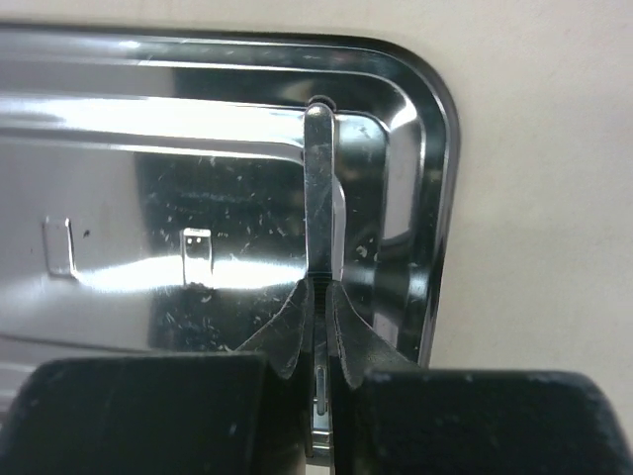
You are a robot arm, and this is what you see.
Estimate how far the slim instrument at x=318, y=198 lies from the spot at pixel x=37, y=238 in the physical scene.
About 121 mm
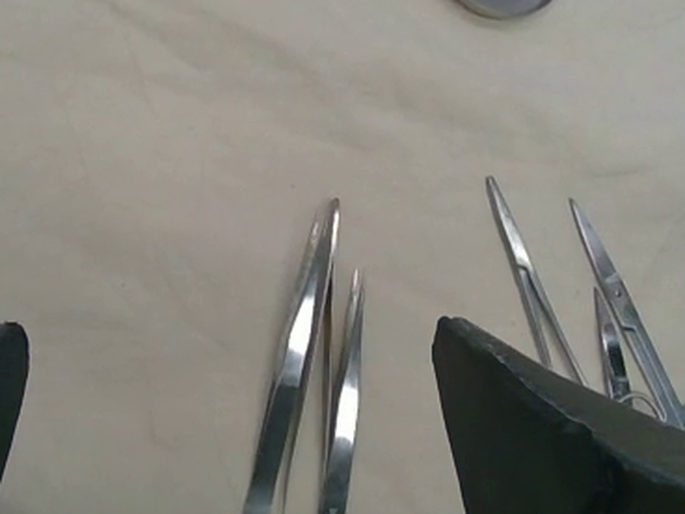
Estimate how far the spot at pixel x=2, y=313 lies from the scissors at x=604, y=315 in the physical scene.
About 260 mm
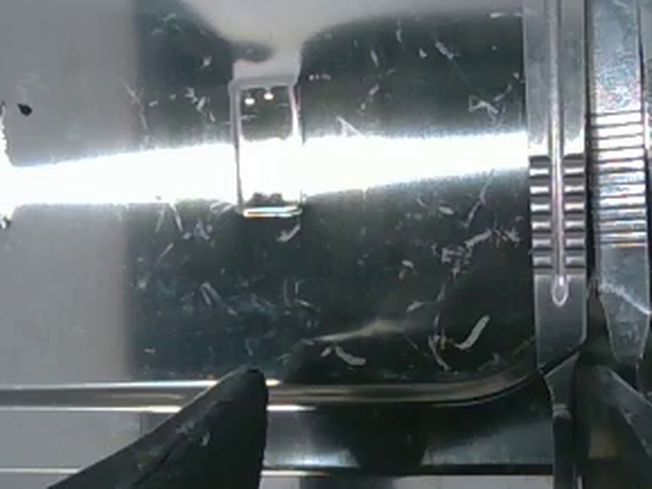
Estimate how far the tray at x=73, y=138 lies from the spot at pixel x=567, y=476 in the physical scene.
About 111 mm
